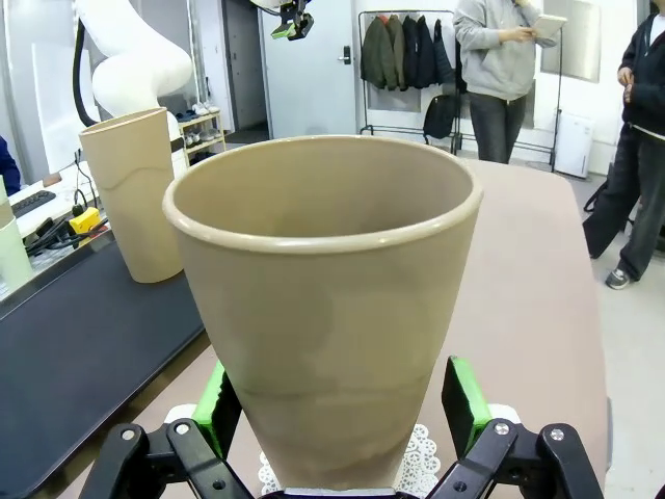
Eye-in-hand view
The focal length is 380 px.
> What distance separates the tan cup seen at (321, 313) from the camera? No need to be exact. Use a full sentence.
The estimated depth of the tan cup seen at (321, 313) from the camera is 7 cm.
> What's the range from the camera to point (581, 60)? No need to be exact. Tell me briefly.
Point (581, 60) lies at roughly 267 cm from the camera.
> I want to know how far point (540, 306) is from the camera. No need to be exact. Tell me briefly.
The depth at point (540, 306) is 28 cm.
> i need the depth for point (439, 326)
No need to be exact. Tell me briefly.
The depth at point (439, 326) is 9 cm.
